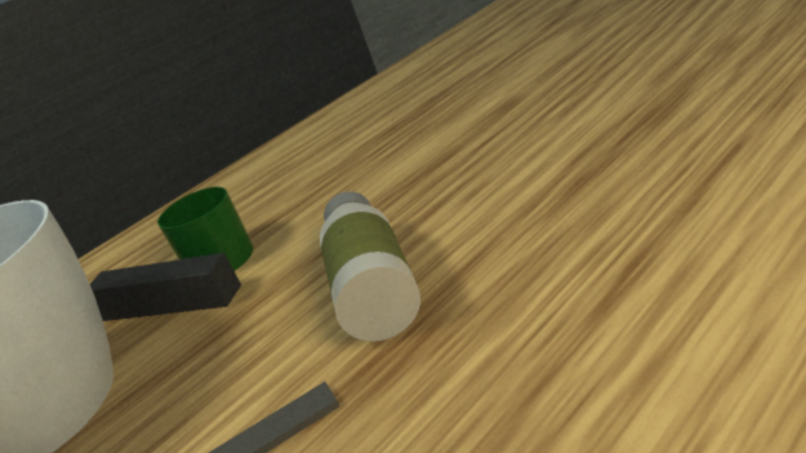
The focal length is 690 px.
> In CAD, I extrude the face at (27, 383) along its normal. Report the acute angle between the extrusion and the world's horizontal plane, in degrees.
10
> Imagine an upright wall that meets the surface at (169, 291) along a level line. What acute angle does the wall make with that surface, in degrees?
0
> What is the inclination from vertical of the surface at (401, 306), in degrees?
0
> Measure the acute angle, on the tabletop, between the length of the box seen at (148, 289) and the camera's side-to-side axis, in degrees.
14
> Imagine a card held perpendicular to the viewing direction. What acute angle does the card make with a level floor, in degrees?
60
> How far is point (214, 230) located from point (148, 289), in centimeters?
5.3
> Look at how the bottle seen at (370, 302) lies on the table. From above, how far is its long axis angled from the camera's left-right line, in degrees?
77
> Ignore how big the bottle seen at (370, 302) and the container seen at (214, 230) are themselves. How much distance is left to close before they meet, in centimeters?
6.8
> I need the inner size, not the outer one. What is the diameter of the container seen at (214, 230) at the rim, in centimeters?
4.6
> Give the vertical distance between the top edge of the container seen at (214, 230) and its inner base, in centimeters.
3.7
